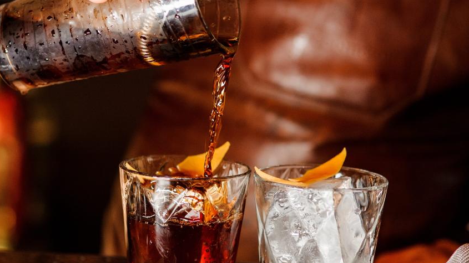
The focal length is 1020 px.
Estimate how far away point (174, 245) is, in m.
0.647
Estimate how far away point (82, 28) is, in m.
0.699
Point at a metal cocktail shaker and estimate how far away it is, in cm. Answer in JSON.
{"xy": [117, 24], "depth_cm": 68.7}
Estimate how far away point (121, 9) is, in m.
0.685
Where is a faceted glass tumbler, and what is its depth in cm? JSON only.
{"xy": [182, 232], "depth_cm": 64.6}
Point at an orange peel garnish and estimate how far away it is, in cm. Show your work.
Pixel: (312, 173)
Opposite edges: (264, 179), (342, 165)
Size in pixels = √((342 − 264)² + (179 − 165)²) = 79 px
Physical size ≈ 5.2 cm
Distance from the camera = focal length × physical size / size in pixels = 1020 × 5.2 / 79 = 67.1 cm
